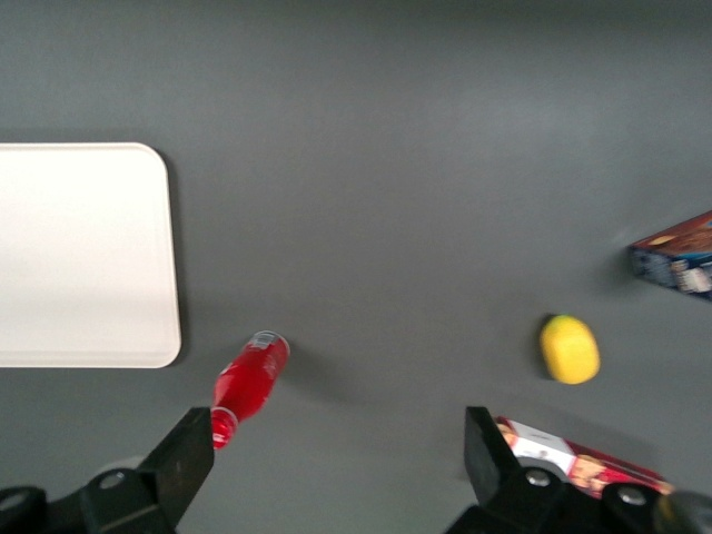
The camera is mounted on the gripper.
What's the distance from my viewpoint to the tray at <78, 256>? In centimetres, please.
50.5 centimeters

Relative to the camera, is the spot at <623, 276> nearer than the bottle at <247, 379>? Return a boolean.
false

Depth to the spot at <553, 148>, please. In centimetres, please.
48.0 centimeters

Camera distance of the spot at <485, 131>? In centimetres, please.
47.7 centimeters

